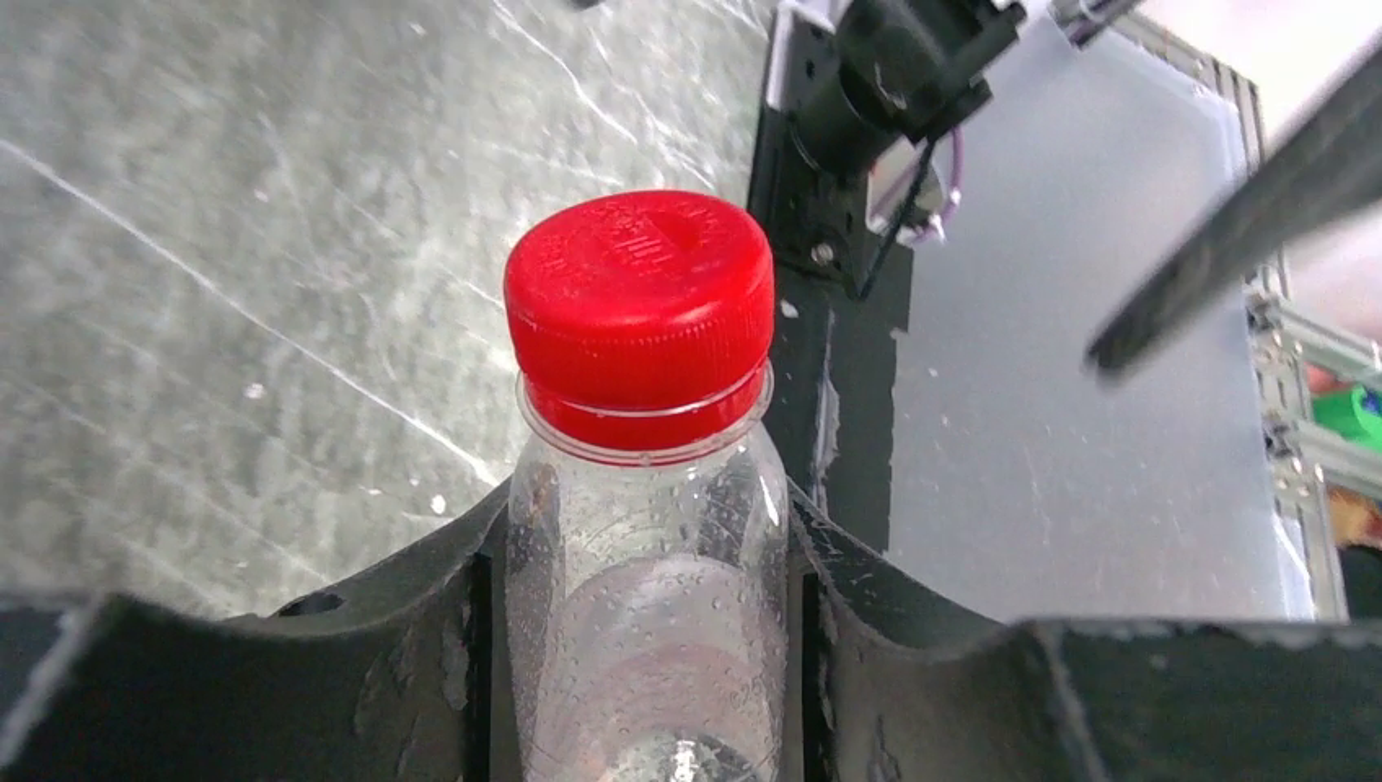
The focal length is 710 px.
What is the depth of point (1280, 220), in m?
0.064
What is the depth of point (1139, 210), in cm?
61.7
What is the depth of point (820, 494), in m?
0.407
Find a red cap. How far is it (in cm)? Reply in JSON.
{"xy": [641, 294], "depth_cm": 7.4}
